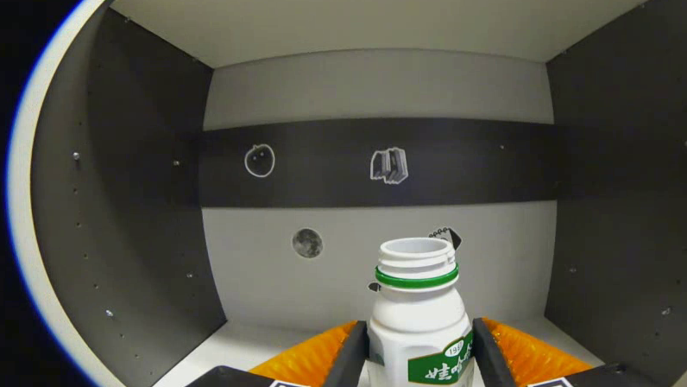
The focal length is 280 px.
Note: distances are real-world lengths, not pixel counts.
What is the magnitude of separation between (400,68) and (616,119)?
27.6 centimetres

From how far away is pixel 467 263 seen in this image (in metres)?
0.324

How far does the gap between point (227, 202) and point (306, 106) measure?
0.593ft

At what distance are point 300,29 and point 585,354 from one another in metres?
0.578

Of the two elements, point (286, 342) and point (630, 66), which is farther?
point (286, 342)

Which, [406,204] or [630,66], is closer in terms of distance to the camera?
[630,66]

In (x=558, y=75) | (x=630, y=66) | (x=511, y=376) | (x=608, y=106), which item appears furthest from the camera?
(x=558, y=75)

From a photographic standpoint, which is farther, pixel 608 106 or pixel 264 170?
pixel 264 170

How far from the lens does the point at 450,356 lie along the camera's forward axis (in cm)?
10.4

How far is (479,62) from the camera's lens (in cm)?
31.0

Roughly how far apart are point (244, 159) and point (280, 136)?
6.2cm

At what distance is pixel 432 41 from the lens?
0.295 meters

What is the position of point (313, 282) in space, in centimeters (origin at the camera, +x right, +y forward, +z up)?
(-4.5, 35.3, -13.4)

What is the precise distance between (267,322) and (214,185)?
23.6cm

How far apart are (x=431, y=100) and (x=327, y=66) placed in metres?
0.150

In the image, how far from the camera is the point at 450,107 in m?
0.319

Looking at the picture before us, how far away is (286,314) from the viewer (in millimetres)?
363

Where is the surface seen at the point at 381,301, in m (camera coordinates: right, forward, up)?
(0.016, 0.125, -0.060)

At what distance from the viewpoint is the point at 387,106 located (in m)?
0.330

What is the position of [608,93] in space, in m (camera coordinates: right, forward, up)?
(0.268, 0.171, 0.126)

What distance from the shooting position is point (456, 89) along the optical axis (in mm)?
317

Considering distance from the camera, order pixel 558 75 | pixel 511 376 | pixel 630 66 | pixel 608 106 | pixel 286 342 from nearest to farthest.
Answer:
pixel 511 376 < pixel 630 66 < pixel 608 106 < pixel 558 75 < pixel 286 342

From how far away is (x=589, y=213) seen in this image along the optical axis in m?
0.223
